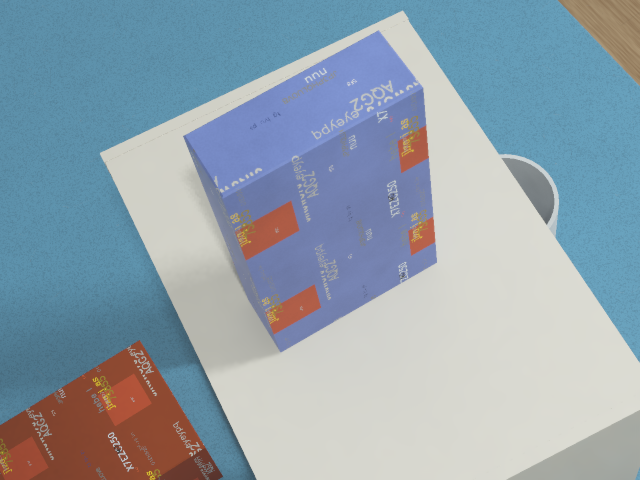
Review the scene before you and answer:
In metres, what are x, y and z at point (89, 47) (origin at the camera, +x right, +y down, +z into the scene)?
(-0.203, -0.169, 1.106)

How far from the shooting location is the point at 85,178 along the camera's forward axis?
3.423 ft

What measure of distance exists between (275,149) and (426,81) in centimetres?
21.9

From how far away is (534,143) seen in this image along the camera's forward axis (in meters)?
1.008

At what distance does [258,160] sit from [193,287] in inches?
6.76

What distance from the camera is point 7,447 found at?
86.7 centimetres

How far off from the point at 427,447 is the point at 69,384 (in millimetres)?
364

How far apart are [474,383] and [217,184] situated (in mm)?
188

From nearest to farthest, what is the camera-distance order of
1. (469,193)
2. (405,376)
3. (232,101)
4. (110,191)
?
(405,376) < (469,193) < (232,101) < (110,191)

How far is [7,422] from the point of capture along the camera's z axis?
2.873ft

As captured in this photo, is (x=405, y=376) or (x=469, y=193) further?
(x=469, y=193)

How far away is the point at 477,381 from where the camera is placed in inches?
24.09

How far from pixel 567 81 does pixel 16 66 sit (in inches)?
18.76

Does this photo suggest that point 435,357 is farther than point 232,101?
No

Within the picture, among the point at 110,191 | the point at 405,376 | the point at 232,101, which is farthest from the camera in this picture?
the point at 110,191

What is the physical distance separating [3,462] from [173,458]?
119mm

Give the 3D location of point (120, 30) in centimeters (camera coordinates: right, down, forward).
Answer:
(-17.6, -18.5, 111.1)

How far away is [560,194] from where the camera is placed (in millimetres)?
984

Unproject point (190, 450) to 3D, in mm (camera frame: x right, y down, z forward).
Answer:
(-88, 142, 851)

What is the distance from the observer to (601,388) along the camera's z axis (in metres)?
0.603

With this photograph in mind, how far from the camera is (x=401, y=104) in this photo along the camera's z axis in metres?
0.506

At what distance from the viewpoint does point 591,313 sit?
2.039 ft
